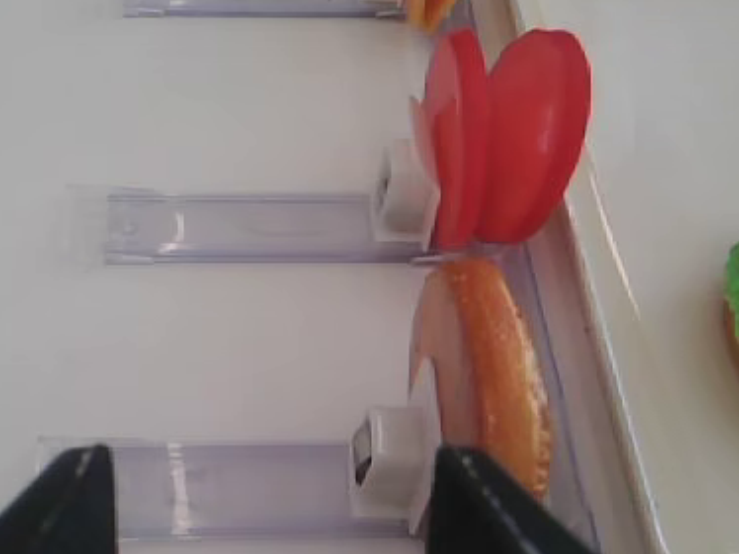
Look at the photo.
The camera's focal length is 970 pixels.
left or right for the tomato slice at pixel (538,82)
right
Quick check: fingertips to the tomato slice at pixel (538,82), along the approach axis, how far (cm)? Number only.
24.2
